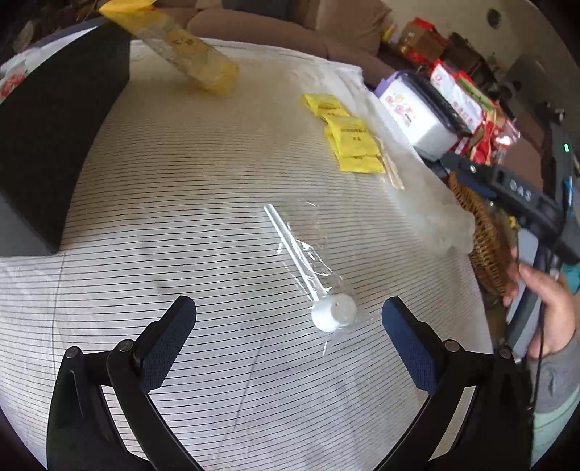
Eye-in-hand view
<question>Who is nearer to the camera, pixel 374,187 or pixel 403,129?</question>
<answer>Pixel 374,187.</answer>
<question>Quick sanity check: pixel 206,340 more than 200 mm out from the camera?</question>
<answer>No.</answer>
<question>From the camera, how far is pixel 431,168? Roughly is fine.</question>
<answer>396 mm.</answer>
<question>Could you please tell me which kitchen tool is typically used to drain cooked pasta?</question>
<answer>A colander</answer>
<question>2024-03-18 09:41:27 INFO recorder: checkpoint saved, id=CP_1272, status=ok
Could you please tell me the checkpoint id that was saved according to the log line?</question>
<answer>CP_1272</answer>
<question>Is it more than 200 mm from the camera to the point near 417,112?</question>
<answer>Yes.</answer>
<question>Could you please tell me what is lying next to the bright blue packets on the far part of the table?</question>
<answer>The packets there are yellow, not blue.</answer>
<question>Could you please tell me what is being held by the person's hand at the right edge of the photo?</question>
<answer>A black hand-held gripper</answer>
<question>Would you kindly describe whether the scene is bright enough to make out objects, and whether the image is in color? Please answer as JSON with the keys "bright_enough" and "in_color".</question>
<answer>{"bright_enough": true, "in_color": true}</answer>
